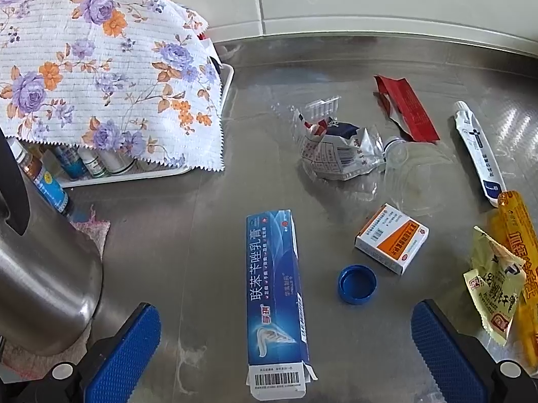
What's the actual width across the blue toothpaste box @ 275,294?
The blue toothpaste box @ 275,294 is approximately 4.2 cm in width.
Who is nearer to the camera, the floral cloth @ 85,55 or the blue toothpaste box @ 275,294?
In this photo, of the floral cloth @ 85,55 and the blue toothpaste box @ 275,294, the one closer to the camera is the blue toothpaste box.
